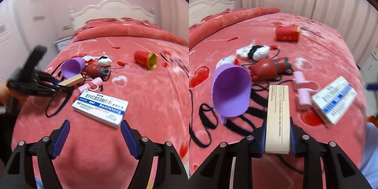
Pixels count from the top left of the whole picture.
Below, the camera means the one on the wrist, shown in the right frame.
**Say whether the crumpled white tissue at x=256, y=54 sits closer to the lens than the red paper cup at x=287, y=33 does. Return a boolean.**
true

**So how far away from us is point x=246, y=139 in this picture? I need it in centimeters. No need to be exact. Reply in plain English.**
Relative to the camera, point x=246, y=139 sits at a depth of 7 cm.

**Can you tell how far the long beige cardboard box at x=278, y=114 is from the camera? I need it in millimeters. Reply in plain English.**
The camera is separated from the long beige cardboard box at x=278, y=114 by 103 mm.

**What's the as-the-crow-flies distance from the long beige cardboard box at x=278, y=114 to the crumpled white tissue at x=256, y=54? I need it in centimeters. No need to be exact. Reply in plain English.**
The 3D distance between the long beige cardboard box at x=278, y=114 and the crumpled white tissue at x=256, y=54 comes to 14 cm.

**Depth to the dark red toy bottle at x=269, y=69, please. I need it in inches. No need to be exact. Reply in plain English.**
The distance from the camera to the dark red toy bottle at x=269, y=69 is 6 in.

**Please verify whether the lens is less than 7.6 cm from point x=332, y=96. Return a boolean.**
false

